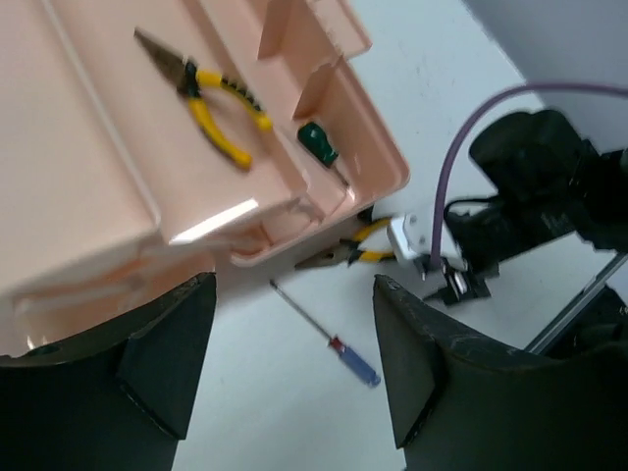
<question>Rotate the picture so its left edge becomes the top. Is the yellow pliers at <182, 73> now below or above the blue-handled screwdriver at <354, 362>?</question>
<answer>above</answer>
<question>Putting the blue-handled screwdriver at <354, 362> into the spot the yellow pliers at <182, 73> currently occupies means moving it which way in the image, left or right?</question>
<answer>left</answer>
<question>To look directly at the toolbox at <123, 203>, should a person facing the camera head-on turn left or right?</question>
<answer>right</answer>
